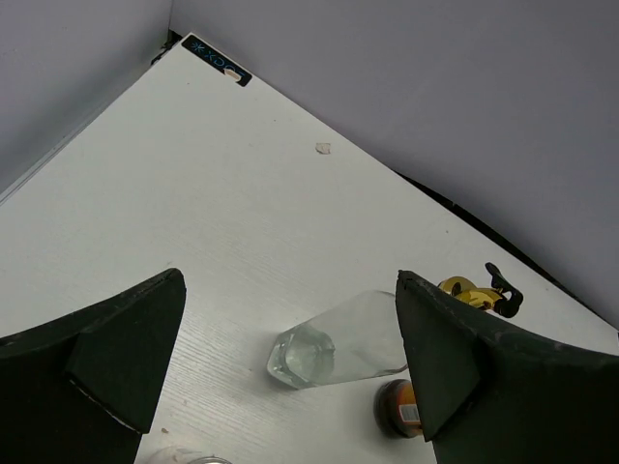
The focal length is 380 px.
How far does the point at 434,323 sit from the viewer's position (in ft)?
0.340

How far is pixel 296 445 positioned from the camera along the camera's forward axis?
0.404 metres

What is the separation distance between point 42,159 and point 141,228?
0.432 feet

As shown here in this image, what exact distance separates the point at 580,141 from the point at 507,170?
10.7cm

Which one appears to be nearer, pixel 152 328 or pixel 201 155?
pixel 152 328

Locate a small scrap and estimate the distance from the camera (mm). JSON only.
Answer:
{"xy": [324, 148], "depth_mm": 606}

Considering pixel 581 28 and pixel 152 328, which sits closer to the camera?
pixel 152 328

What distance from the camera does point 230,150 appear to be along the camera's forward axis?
52.4 cm

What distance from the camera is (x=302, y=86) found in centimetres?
61.1

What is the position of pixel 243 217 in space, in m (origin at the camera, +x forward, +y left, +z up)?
(0.490, 0.076, 0.024)

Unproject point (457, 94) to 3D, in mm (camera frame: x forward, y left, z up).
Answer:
(549, -227, 206)

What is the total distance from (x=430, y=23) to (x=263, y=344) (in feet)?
1.490

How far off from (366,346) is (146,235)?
0.907ft

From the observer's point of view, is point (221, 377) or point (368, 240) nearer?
point (221, 377)

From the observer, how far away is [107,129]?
1.501 feet

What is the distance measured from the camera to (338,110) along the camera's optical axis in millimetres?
626

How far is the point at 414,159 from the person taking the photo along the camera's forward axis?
666 millimetres

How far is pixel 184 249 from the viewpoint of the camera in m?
0.438
